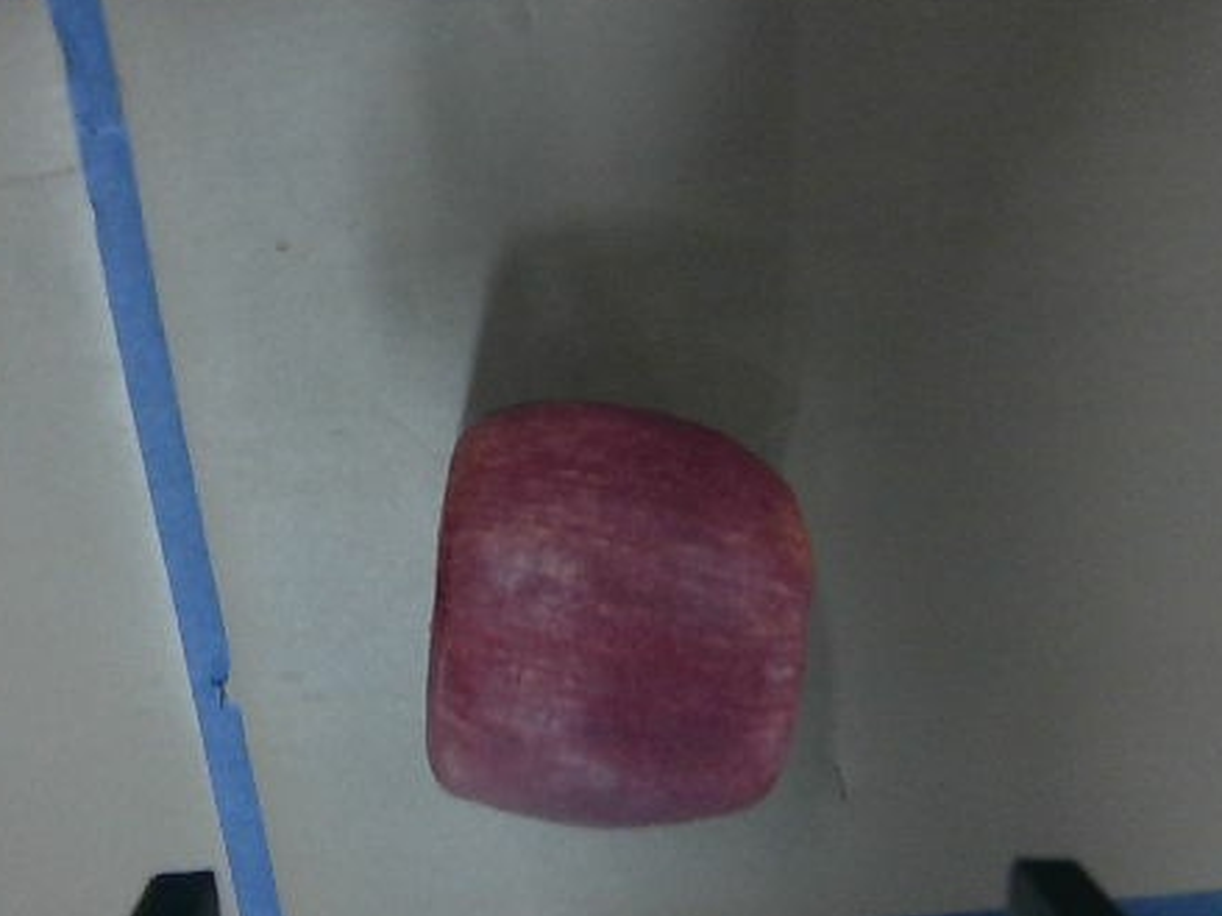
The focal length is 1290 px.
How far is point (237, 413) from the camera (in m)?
0.266
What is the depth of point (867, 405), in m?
0.263
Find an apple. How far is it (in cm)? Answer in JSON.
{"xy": [624, 563], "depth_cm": 21.2}
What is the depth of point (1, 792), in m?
0.300
